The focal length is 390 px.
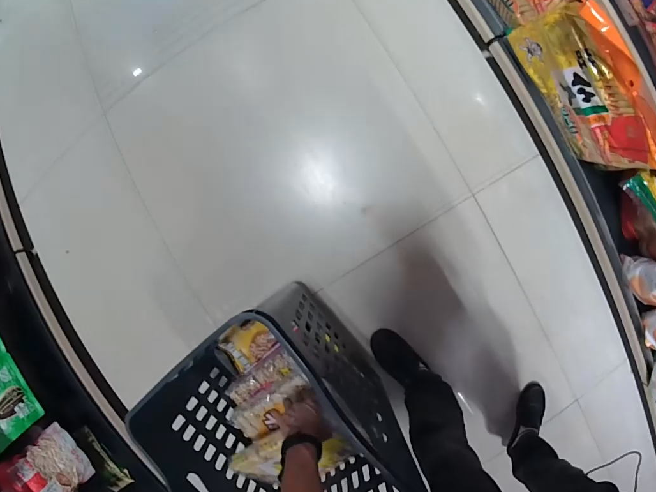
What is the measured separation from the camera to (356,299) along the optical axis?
1.038m

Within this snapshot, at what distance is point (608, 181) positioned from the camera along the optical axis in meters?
0.826

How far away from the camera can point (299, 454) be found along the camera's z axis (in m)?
0.508

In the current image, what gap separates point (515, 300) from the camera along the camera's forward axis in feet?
3.353

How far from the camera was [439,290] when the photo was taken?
1.022 metres

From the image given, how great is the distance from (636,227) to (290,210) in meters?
0.942

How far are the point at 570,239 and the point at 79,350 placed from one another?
151.1cm

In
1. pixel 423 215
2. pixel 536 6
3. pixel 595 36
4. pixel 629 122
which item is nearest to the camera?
pixel 595 36

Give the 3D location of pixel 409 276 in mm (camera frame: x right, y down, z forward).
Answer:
(215, 82, 1029)

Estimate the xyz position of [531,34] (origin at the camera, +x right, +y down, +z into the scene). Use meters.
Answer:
(0.421, -0.472, 0.682)

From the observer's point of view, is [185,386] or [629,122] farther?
[185,386]

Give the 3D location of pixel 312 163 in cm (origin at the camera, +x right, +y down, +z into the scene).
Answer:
(-4.5, -21.4, 101.3)

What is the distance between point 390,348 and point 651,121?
83.9 centimetres

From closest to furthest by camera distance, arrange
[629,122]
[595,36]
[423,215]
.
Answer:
1. [595,36]
2. [629,122]
3. [423,215]

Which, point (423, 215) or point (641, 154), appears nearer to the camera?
point (641, 154)

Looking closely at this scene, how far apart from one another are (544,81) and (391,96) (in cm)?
39.9

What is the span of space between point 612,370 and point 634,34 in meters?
1.105

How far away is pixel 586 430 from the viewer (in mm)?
1102

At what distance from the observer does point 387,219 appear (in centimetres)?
100.1

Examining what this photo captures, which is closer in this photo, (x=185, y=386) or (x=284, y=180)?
(x=185, y=386)

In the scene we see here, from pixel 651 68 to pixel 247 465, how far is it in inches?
43.35

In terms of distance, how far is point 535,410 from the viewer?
1019 mm

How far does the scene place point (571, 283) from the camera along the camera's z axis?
1006 millimetres
